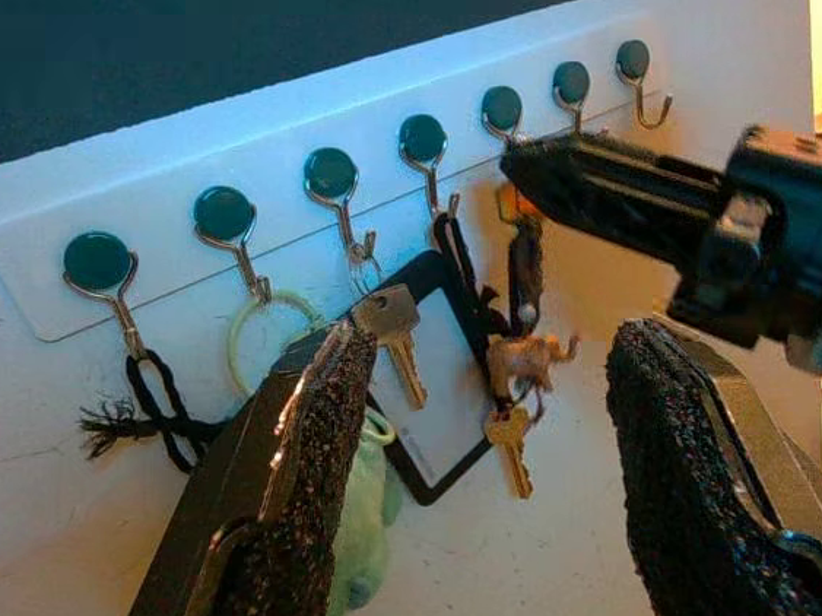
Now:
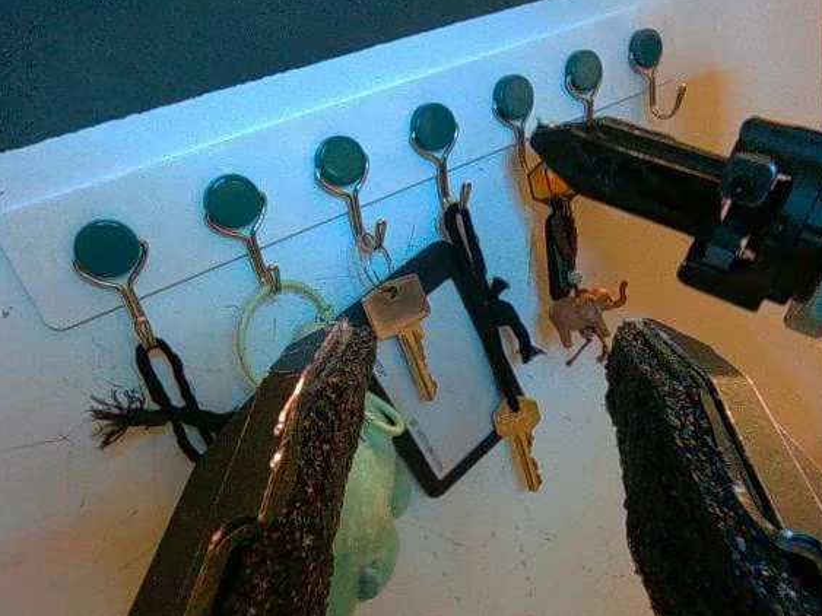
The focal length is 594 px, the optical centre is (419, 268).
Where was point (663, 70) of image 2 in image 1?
[650, 81]
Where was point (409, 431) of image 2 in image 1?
[400, 440]
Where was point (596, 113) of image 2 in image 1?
[584, 123]
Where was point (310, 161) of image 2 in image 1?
[299, 172]
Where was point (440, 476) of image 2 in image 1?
[431, 484]
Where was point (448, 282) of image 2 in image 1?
[438, 291]
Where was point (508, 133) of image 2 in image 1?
[497, 144]
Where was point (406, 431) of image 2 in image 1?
[397, 440]
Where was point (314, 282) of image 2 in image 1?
[304, 292]
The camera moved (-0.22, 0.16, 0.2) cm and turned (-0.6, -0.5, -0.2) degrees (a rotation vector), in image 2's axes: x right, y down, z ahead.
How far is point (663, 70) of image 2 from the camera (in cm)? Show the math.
Match in image 1: (650, 81)
Lens distortion: small
With the camera's turn undone = (650, 81) rotated by (0.6, 0.5, 0.2) degrees = (657, 74)
Disparity in x = 657 - 663 = -6 px, too small to triangulate
Depth: about 30.4 cm
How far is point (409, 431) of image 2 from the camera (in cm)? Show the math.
Match in image 1: (400, 440)
Lens distortion: small
With the camera's turn undone = (400, 440) rotated by (0.6, 0.5, 0.2) degrees = (405, 433)
Disparity in x = 405 - 409 = -4 px, too small to triangulate
Depth: about 25.6 cm
